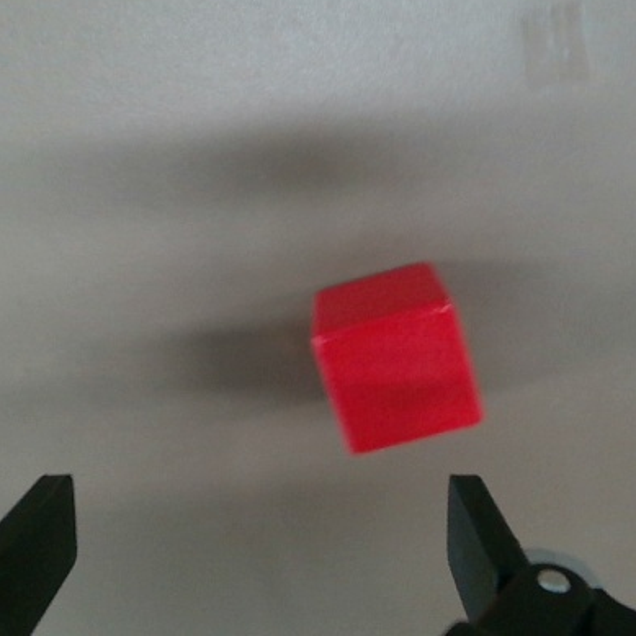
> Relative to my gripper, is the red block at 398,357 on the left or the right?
right
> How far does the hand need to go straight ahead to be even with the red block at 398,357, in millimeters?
52 millimeters
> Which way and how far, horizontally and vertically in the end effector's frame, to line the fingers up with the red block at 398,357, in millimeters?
right by 42 millimeters, up by 22 millimeters
